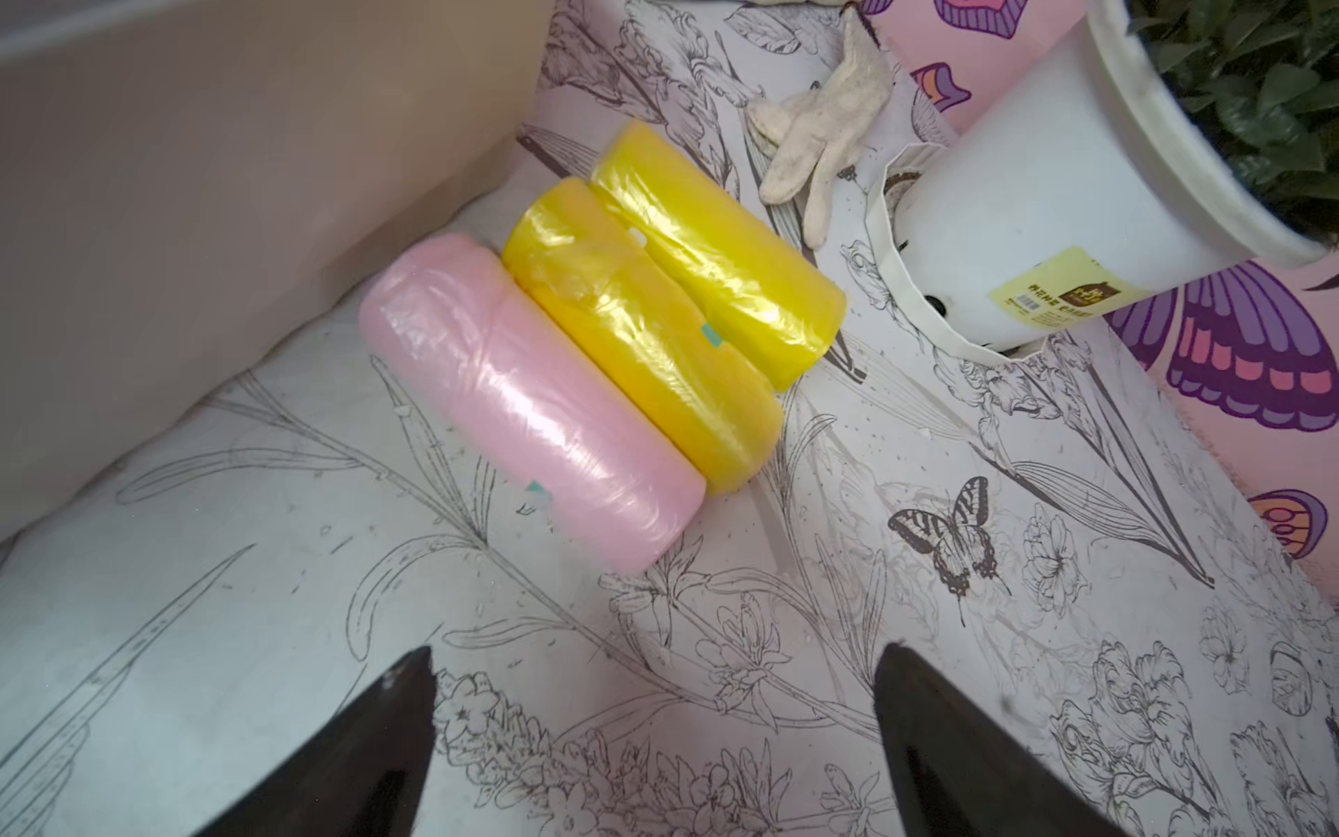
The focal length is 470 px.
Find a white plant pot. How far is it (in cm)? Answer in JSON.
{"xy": [1085, 204], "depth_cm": 23.1}
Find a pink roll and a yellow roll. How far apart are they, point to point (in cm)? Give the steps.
Pink roll: at (462, 335), depth ~ 15.8 cm
Yellow roll: at (579, 263), depth ~ 17.9 cm
Offset in the image plane ~ 4.6 cm
Depth offset = 17.9 - 15.8 = 2.1 cm
Distance = sqrt(offset in the image plane**2 + depth offset**2) = sqrt(4.6**2 + 2.1**2) = 5.1 cm
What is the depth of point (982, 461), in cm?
30.2
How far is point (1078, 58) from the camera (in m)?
0.22
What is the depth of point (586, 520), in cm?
15.9
